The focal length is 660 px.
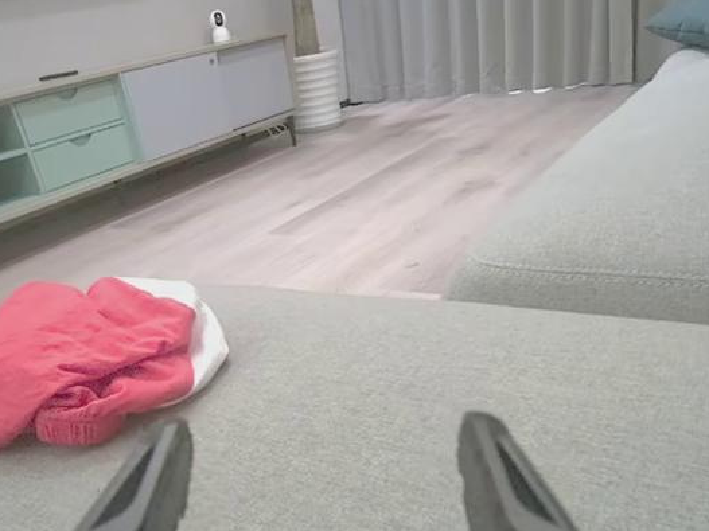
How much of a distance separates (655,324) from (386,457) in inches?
8.49

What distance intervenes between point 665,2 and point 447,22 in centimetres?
109.5

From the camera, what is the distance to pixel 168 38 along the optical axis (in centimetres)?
310.3

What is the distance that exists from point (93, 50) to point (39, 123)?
0.696 metres

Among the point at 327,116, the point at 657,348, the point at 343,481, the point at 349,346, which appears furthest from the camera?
the point at 327,116

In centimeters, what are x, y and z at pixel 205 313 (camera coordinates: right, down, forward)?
(-9.6, 3.1, 42.4)

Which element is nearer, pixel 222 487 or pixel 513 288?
pixel 222 487

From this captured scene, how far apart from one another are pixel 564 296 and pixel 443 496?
1.192ft

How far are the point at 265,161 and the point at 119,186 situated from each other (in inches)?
26.58

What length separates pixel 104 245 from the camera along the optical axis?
218.0 cm

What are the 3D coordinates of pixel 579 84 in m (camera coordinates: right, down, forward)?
(1.147, -0.913, 3.683)

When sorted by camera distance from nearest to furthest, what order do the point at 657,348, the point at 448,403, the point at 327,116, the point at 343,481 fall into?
the point at 343,481 → the point at 448,403 → the point at 657,348 → the point at 327,116

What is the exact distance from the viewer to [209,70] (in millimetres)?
2824

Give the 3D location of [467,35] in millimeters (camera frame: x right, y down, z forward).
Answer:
(605, -1229, 3915)

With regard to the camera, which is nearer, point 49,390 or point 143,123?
point 49,390

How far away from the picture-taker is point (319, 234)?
1.937 metres

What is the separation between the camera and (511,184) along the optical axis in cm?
214.7

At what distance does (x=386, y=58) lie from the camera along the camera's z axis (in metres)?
4.199

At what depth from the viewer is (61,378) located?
335mm

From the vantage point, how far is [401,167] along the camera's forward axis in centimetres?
258.2

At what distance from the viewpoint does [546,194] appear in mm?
722

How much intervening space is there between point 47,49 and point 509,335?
8.799 ft
